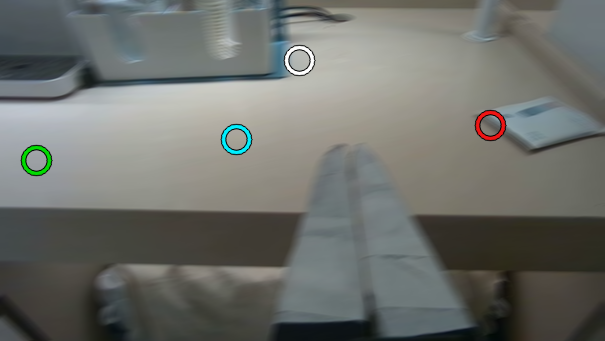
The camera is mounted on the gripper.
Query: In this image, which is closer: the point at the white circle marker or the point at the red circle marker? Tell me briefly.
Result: the point at the red circle marker
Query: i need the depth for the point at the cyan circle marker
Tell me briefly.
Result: About 47 cm.
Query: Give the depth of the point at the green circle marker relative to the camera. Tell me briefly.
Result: Approximately 45 cm.
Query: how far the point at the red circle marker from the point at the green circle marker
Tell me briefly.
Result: Roughly 56 cm.
